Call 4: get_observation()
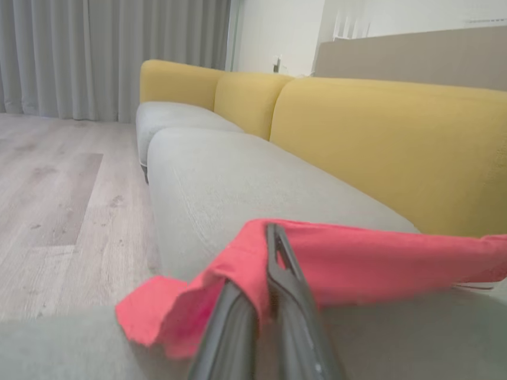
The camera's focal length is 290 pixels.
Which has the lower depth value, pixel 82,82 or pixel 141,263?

Pixel 141,263

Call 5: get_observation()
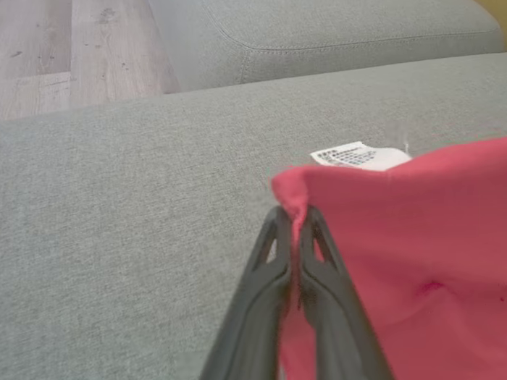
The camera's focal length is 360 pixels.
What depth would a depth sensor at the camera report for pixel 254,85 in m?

0.363 metres

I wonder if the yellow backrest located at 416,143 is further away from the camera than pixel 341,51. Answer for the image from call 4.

Nope

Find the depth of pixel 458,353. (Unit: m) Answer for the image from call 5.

0.158 metres

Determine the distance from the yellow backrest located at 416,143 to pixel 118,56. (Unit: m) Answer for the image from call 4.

3.189 metres

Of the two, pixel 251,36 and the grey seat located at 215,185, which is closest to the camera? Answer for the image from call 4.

The grey seat located at 215,185

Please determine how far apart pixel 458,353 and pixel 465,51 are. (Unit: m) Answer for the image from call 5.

0.586 metres

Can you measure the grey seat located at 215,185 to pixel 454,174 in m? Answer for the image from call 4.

0.565 metres

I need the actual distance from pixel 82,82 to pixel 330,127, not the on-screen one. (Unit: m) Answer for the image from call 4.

2.888 metres

